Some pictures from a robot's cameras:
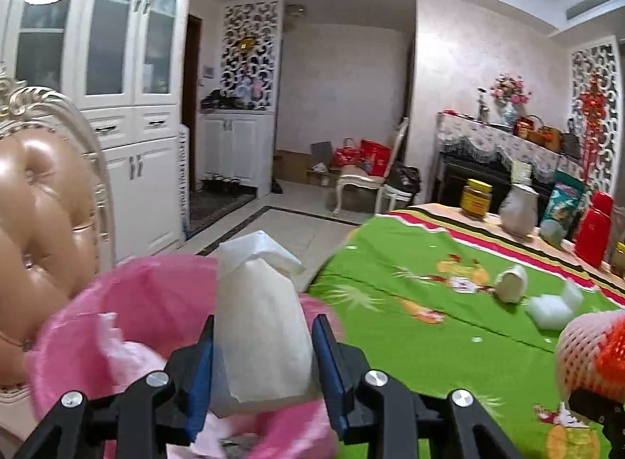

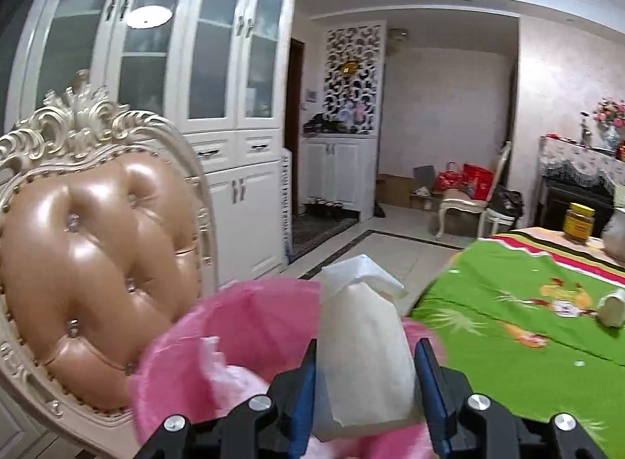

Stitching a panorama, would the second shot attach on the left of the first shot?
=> yes
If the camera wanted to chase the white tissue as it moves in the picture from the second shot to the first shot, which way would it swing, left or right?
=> left
